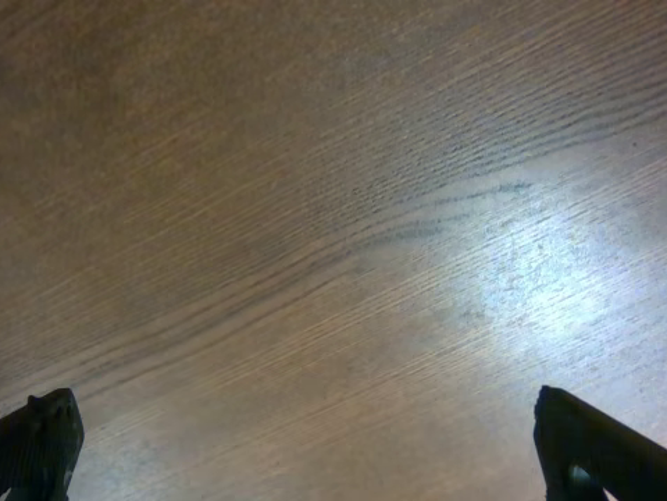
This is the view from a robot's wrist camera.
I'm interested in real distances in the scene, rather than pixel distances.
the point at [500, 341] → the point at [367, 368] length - 8.0 cm
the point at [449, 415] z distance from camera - 28.9 cm
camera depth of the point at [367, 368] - 26.6 cm
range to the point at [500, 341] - 27.3 cm
